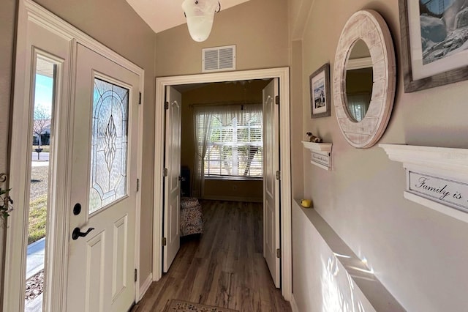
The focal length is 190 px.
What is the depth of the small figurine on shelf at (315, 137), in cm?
135.4
